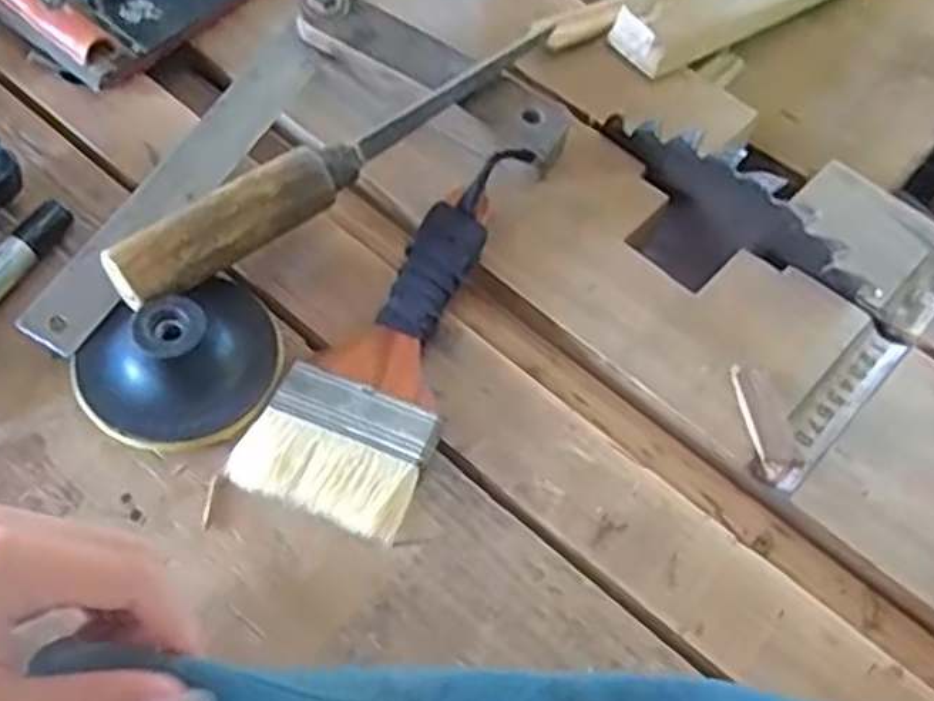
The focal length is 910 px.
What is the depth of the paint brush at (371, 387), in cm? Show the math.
Opposite edges: (517, 148), (349, 534)
Real span across the line of sight ≈ 18.8 cm
Span in the image = √((517 - 349)² + (534 - 148)²) = 421 px
Distance = focal length · real span / span in the image = 910 · 18.8 / 421 = 40.6 cm
